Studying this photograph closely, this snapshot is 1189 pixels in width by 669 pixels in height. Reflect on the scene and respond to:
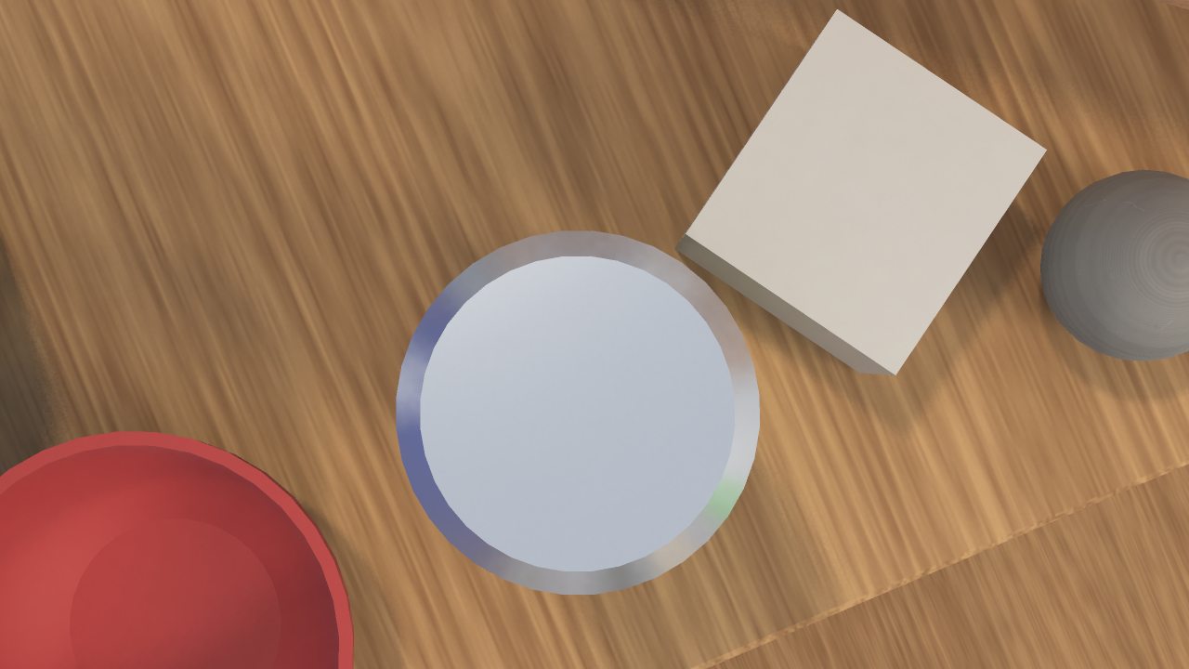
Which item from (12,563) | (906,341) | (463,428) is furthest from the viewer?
(12,563)

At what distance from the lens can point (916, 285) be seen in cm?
28.9

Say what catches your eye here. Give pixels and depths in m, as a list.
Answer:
- ball (1123, 266): 0.289 m
- can (578, 413): 0.195 m

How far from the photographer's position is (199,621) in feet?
1.063

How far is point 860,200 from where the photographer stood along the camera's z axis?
29.0 cm

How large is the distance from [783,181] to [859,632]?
0.754 metres

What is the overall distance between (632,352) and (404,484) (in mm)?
147

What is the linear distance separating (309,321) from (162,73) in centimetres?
7.0

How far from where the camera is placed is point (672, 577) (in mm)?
328

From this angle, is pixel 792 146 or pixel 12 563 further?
pixel 12 563

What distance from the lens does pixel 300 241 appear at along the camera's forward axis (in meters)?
0.329

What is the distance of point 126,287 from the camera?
1.080ft

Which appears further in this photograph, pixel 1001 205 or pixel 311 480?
pixel 311 480

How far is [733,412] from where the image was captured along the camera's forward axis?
195 millimetres

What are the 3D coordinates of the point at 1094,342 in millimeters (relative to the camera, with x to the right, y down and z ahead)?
(111, 2, 304)

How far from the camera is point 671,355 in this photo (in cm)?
19.5

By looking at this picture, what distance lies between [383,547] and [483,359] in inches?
5.74

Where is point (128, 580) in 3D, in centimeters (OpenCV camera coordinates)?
(-11.0, 5.8, 32.4)
